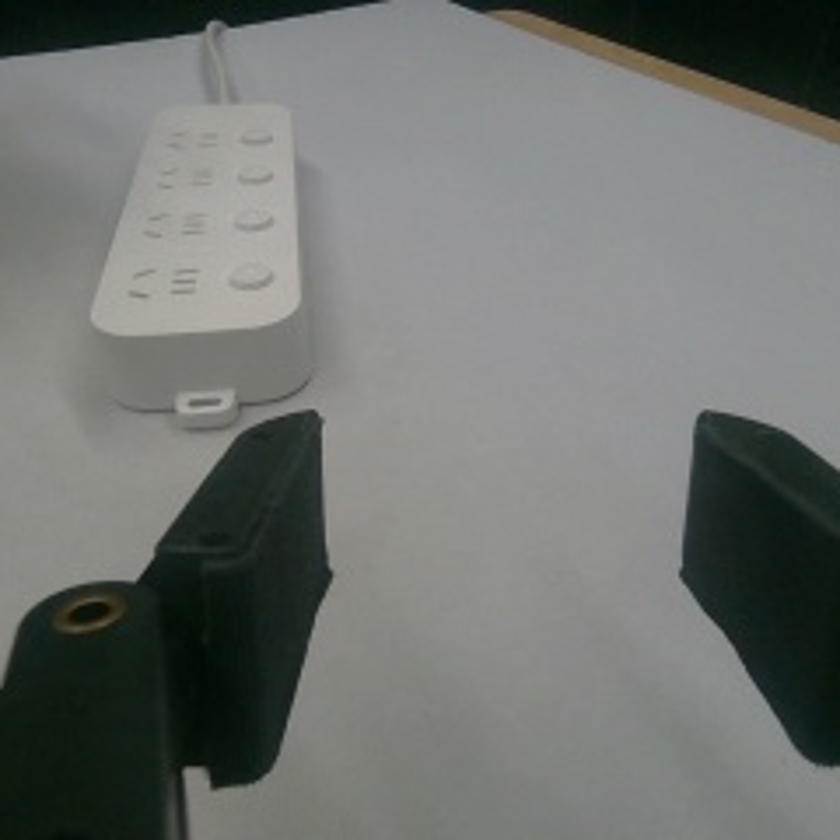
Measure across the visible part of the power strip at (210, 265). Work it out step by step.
Actual size ≈ 6.5 cm
Edge pixels: (102, 274), (297, 258)
Apparent size = √((297 − 102)² + (274 − 258)²) = 196 px
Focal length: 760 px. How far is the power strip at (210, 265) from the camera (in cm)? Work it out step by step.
Distance from the camera = focal length × actual size ÷ apparent size = 760 × 6.5 ÷ 196 = 25.2 cm
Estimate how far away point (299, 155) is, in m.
0.398
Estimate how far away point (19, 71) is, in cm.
47.5
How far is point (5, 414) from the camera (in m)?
0.242
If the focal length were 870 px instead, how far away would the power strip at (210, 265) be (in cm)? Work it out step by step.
Distance from the camera = focal length × actual size ÷ apparent size = 870 × 6.5 ÷ 196 = 28.9 cm
